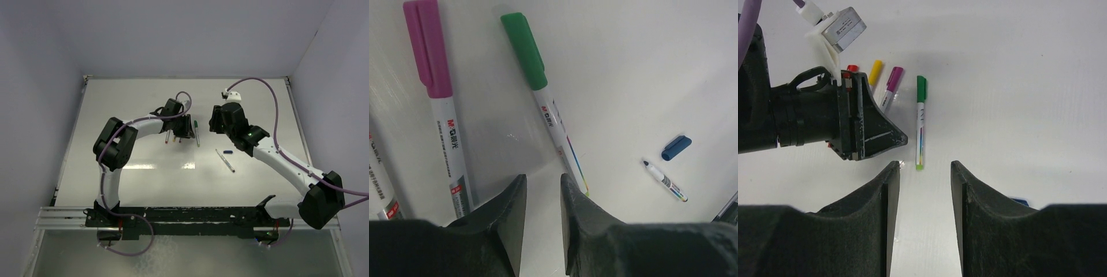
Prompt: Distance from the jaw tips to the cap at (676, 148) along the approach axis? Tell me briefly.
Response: 7.7 centimetres more.

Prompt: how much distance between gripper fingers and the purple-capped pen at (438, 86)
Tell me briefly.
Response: approx 8.2 centimetres

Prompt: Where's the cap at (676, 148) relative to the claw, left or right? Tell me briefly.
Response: Right.

